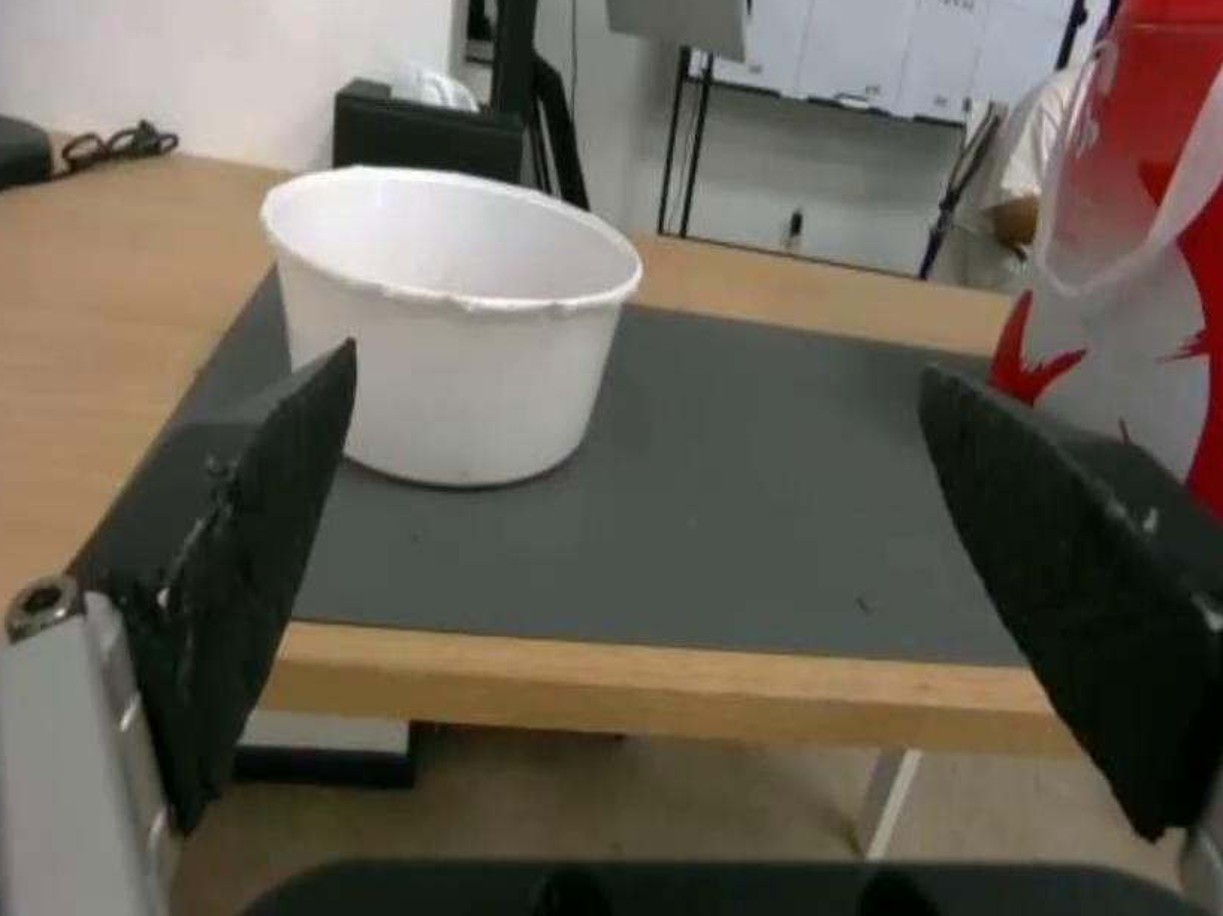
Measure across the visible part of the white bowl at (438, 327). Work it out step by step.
Real size ≈ 17.9 cm
Edges: (283, 299), (606, 359)
Apparent size = sqrt((606 - 283)^2 + (359 - 299)^2) = 329 px
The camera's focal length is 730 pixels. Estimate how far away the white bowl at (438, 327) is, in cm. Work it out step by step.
Depth = focal length * real size / apparent size = 730 * 17.9 / 329 = 39.7 cm
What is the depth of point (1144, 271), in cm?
49.6
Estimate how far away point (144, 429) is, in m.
0.41
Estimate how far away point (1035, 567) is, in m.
0.09
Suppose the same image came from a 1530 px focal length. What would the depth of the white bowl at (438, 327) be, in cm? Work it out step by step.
Depth = focal length * real size / apparent size = 1530 * 17.9 / 329 = 83.2 cm
